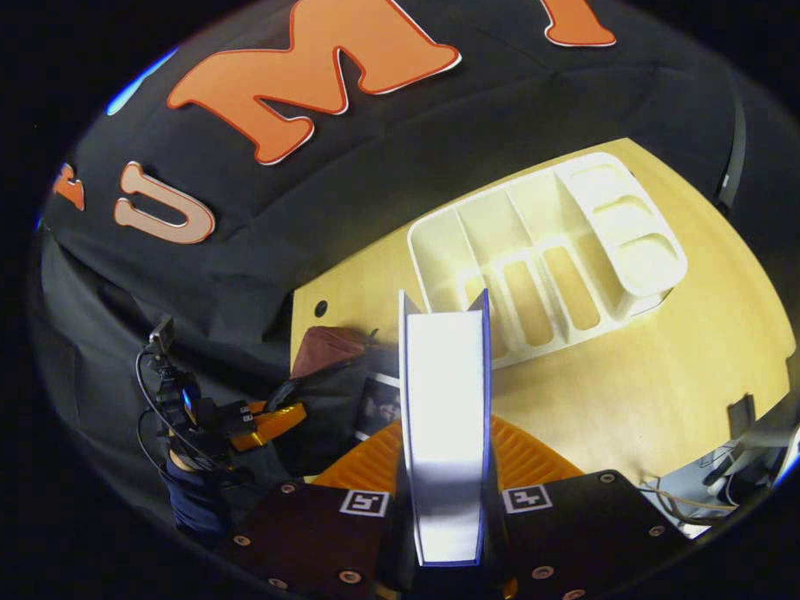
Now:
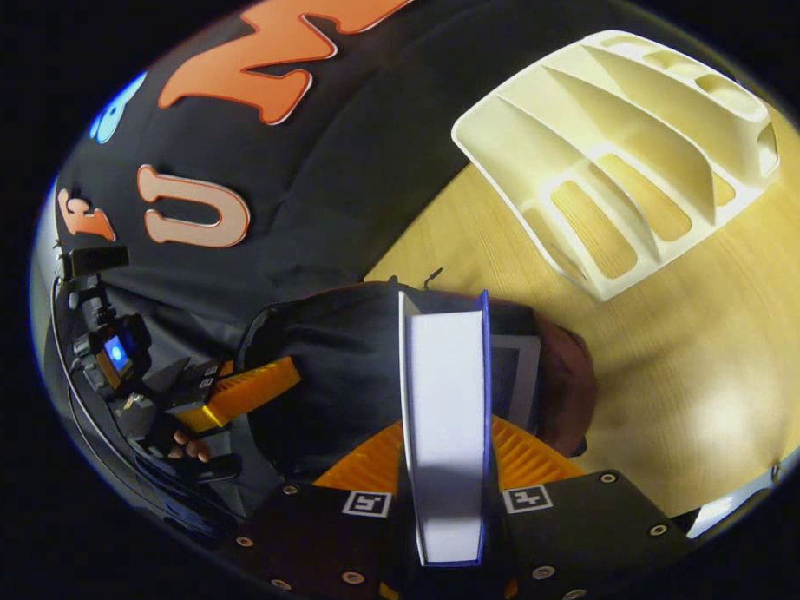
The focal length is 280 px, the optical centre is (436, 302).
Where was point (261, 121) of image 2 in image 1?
[254, 158]
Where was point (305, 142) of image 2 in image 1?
[284, 184]
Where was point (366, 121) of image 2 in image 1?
[341, 180]
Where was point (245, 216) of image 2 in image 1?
[210, 227]
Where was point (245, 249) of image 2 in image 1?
[197, 250]
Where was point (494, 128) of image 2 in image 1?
[440, 232]
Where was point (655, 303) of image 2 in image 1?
[510, 382]
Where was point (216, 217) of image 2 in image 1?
[182, 221]
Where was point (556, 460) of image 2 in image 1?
on the gripper
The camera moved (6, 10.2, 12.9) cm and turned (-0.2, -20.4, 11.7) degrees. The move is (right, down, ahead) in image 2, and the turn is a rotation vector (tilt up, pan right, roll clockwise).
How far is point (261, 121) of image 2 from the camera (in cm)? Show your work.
Match in image 1: (254, 158)
Lens distortion: too large to triangulate
Estimated depth: about 28.0 cm
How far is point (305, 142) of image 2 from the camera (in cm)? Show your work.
Match in image 1: (284, 184)
Lens distortion: too large to triangulate
Estimated depth: about 35.5 cm
